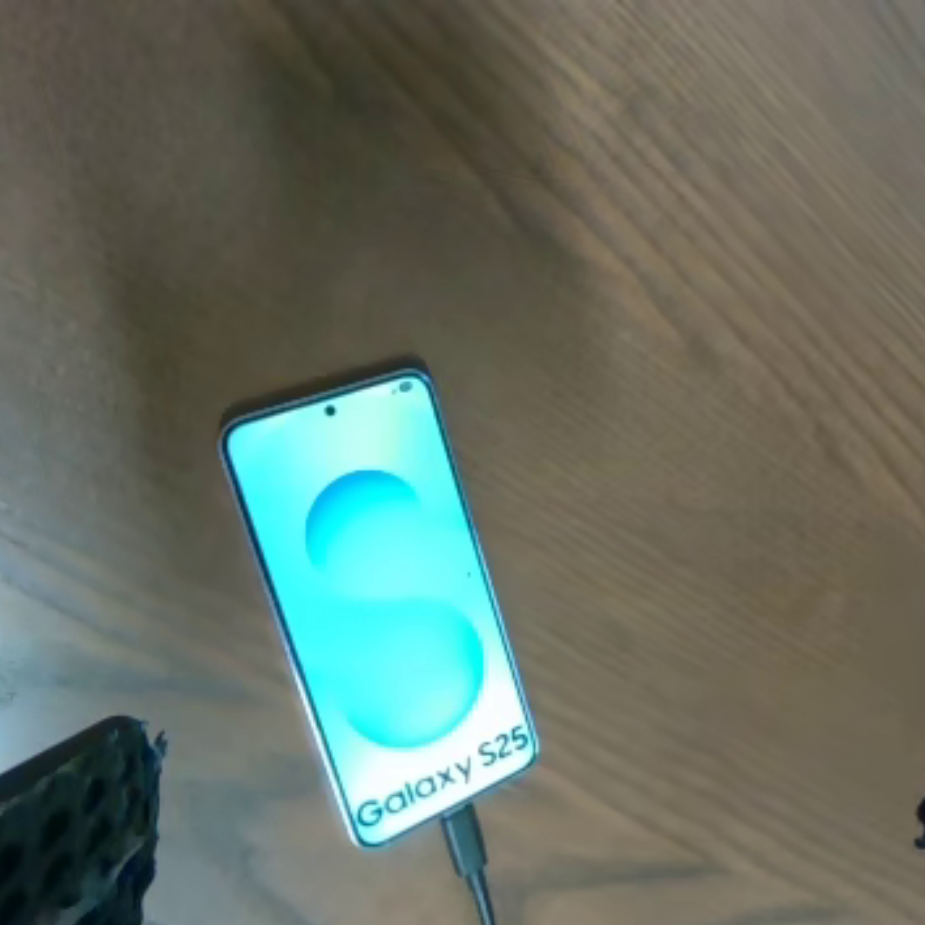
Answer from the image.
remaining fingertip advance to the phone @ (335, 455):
17.1 cm
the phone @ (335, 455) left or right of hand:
Left
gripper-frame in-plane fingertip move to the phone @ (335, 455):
Left by 6.5 cm / down by 4.1 cm
